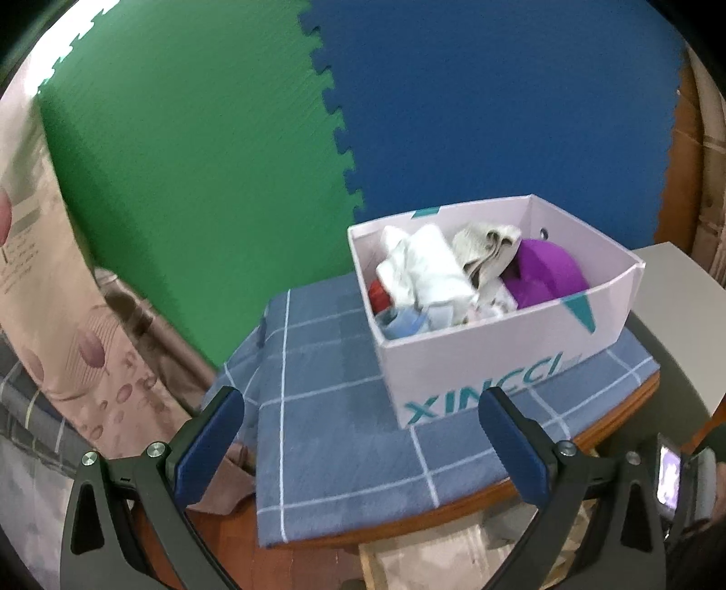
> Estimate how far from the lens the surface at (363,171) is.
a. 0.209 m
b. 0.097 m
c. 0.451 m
c
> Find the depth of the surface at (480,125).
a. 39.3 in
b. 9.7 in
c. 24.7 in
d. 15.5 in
d
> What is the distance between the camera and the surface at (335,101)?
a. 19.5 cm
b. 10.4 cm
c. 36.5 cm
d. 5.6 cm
c
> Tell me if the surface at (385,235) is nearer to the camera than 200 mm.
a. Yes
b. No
b
